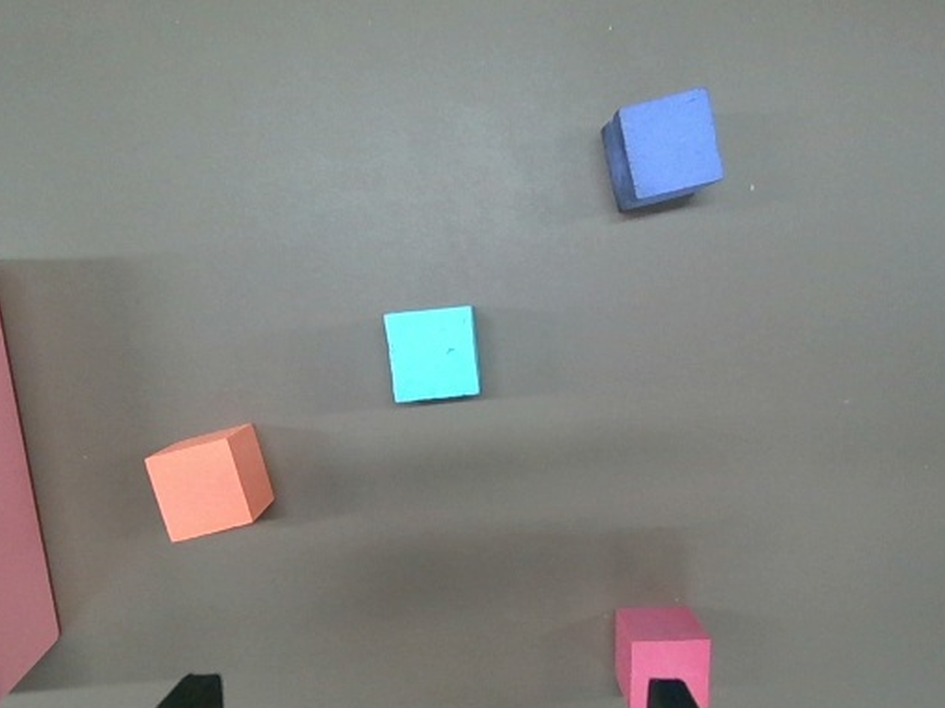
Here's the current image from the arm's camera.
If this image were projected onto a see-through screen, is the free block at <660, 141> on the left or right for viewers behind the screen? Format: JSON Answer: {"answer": "left"}
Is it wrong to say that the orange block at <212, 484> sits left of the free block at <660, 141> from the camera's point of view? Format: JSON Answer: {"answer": "no"}
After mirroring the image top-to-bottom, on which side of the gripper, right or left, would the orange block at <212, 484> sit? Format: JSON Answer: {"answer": "left"}
